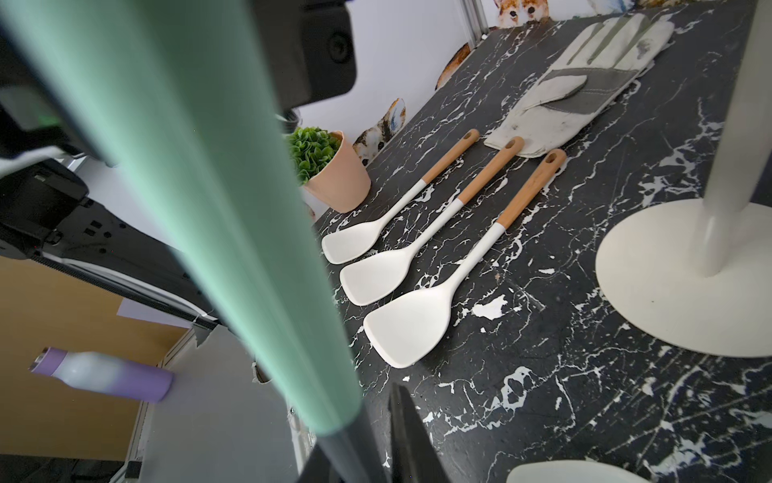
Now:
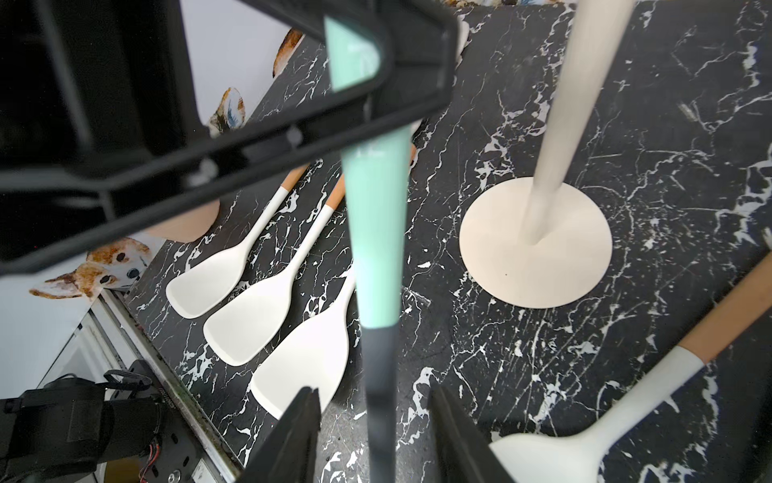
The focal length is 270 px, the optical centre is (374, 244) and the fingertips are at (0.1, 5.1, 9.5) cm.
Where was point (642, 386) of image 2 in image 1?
out of view
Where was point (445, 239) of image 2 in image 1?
[579, 250]
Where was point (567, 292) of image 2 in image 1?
[749, 345]
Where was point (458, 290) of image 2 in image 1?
[582, 304]
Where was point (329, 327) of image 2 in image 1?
[433, 301]
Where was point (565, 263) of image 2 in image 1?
[755, 310]
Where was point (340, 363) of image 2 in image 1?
[436, 334]
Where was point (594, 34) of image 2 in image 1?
out of view
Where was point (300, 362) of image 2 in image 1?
[401, 322]
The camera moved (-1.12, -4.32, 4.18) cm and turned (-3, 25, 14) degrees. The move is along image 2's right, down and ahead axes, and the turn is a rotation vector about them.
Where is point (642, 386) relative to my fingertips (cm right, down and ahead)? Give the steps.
In image 1: out of view, so can't triangulate
Depth ≈ 20.8 cm
Right of the camera ≈ 20.7 cm
Down from the camera ≈ 10.2 cm
Offset = (right, down, depth) - fingertips = (20.7, 10.2, 20.8) - (0.1, 5.1, 9.5) = (20.6, 5.1, 11.3) cm
Would the fingertips close on that exact spot? no
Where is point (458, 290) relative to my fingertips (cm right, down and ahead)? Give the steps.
In image 1: (582, 304)
Lens distortion: small
With the camera's turn undone = (582, 304) rotated by (3, -25, -14) degrees = (439, 250)
Parallax in y = 250 - 290 = -40 px
Pixels from centre = 250 - 244 = 6 px
Depth = (focal length × move down - pixels from centre × move ahead) / parallax = (270 × (-4.32) - 6 × 4.18) / (-40) = (-1166.4 - 25.08) / (-40) = -1191.48 / (-40) = 29.8 cm
Right of the camera ≈ 9.3 cm
Down from the camera ≈ 4.8 cm
Offset = (right, down, depth) - fingertips = (9.3, 4.8, 29.8) - (0.1, 5.1, 9.5) = (9.2, -0.3, 20.3) cm
Would the fingertips close on that exact spot? no
